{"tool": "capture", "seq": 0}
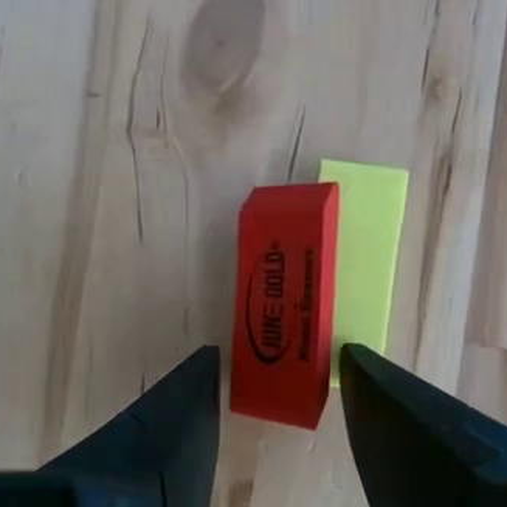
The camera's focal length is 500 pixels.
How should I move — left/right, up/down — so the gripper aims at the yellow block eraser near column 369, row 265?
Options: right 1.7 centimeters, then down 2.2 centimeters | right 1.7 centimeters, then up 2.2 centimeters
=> right 1.7 centimeters, then up 2.2 centimeters
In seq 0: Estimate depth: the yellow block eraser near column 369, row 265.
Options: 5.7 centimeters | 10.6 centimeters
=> 10.6 centimeters
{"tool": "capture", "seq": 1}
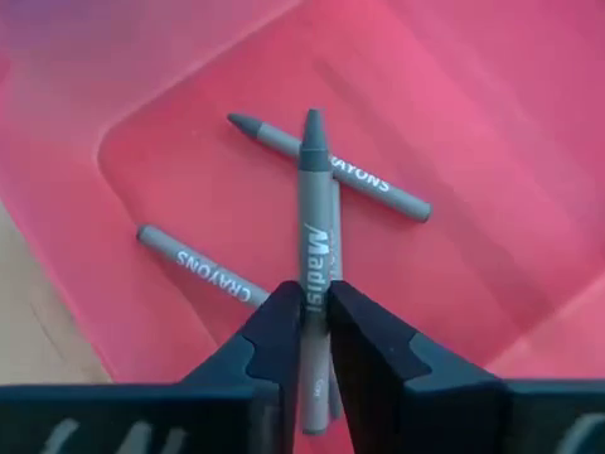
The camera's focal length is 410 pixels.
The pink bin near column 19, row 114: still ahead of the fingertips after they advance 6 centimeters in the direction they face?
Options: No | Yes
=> Yes
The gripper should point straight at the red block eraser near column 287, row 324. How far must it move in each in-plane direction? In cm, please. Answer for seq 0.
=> Left 0.1 centimeters, then up 1.4 centimeters
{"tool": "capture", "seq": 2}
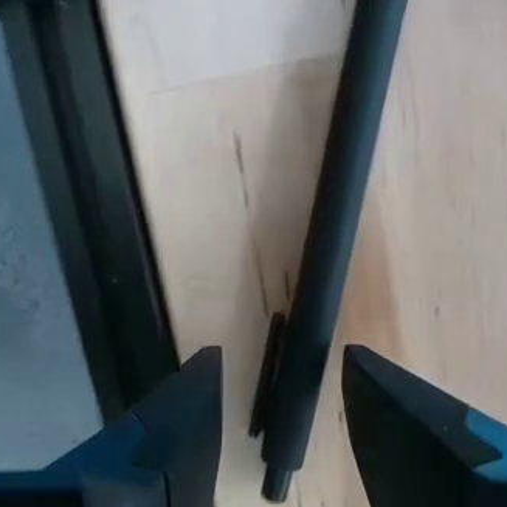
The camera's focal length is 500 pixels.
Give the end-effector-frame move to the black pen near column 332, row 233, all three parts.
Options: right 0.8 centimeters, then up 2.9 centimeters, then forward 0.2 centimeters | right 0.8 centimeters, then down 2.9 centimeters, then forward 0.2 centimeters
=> right 0.8 centimeters, then up 2.9 centimeters, then forward 0.2 centimeters
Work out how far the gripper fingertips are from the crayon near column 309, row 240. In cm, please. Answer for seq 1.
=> 1.8 centimeters
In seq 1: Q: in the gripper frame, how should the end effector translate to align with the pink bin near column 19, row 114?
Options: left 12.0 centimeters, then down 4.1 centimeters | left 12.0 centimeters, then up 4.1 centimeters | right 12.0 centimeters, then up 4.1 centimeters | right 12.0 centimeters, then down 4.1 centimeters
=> left 12.0 centimeters, then up 4.1 centimeters
